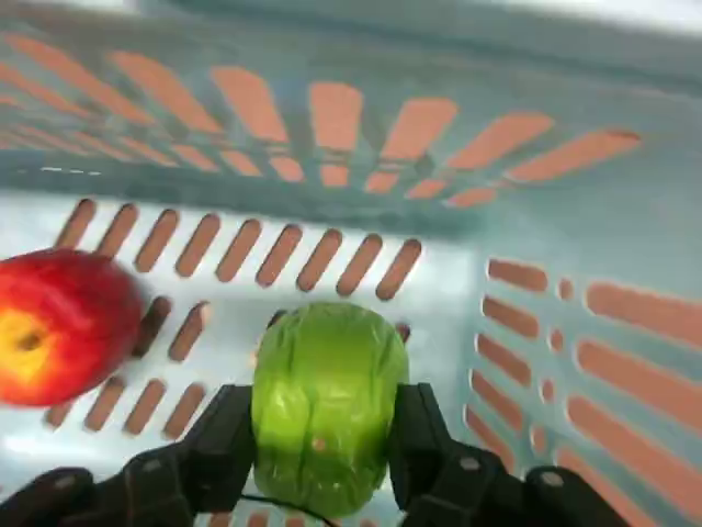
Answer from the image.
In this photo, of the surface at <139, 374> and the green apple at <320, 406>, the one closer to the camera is the green apple at <320, 406>.
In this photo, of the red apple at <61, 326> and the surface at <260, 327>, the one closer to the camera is the red apple at <61, 326>.
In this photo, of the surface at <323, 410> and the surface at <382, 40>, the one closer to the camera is the surface at <382, 40>.
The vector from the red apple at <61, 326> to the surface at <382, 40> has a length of 17.0 cm.
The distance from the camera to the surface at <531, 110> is 8.5 cm.
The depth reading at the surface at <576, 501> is 8.4 cm.
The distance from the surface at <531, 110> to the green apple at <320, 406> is 9.0 cm.
